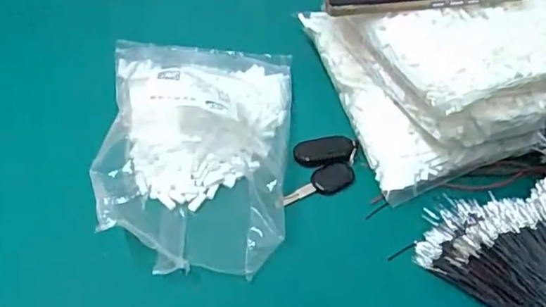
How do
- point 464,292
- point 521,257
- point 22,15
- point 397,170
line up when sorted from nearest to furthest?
point 521,257 < point 464,292 < point 397,170 < point 22,15

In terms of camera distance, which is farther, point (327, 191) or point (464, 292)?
point (327, 191)

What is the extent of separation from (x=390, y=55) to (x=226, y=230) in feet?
0.664

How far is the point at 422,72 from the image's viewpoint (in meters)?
0.423

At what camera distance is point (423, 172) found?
47.5 centimetres

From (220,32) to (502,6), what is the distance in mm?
428

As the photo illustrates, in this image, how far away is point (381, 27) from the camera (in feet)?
1.508

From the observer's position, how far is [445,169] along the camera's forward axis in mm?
484

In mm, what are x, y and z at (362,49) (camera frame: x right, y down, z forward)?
(88, -103, 522)

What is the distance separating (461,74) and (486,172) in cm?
15.3

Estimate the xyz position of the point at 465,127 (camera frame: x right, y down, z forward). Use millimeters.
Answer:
(157, -22, 428)

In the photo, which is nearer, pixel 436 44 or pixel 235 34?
pixel 436 44

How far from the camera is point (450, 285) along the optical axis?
1.409 feet

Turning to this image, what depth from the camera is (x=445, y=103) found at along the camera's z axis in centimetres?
40.3

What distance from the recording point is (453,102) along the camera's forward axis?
1.309ft

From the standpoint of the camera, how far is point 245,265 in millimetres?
410

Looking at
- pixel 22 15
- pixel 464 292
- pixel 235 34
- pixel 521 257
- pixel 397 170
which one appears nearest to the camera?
pixel 521 257

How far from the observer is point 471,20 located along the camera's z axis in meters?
0.444

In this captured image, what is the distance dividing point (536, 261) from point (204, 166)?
0.912ft

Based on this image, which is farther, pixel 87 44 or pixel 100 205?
pixel 87 44

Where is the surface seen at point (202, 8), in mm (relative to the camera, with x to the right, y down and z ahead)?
(-100, -206, 745)

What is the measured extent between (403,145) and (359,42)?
0.384ft

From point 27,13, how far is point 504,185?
617mm
